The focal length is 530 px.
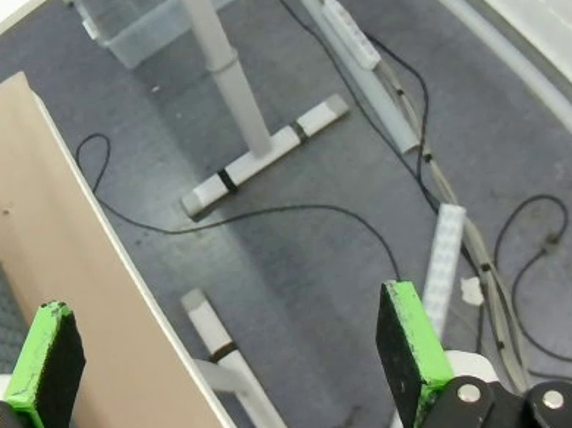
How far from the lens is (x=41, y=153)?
1.434ft

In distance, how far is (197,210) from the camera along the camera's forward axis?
1.371 metres

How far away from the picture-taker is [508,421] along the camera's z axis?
9.0 centimetres

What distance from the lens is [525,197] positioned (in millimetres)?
1244

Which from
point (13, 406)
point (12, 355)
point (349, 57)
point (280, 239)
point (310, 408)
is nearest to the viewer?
point (13, 406)

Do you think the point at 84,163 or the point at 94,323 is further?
the point at 84,163

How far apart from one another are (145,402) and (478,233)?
1.053 meters

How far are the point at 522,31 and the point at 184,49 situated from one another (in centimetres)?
100.5

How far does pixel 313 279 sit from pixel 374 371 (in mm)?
266

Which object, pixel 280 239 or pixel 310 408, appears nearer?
pixel 310 408

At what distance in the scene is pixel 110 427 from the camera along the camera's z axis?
13.70 inches

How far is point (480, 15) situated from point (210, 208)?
0.940 m

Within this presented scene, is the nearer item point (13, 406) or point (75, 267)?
point (13, 406)

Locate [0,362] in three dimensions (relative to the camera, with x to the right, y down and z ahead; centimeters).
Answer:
(-18.5, 10.0, 30.7)

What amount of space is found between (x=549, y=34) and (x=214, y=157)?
954mm

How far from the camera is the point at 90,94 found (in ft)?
5.215

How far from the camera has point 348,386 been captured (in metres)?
1.183

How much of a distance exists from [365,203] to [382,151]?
0.145 m

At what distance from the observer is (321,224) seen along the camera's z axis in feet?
4.341

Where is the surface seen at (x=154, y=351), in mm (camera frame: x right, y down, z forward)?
(-91, 98, 362)

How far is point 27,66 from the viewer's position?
66.57 inches

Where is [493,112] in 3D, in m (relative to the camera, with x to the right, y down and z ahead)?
(0.555, -0.264, 1.334)

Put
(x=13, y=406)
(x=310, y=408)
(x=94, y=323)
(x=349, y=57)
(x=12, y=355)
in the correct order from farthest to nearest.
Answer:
(x=349, y=57) → (x=310, y=408) → (x=94, y=323) → (x=12, y=355) → (x=13, y=406)
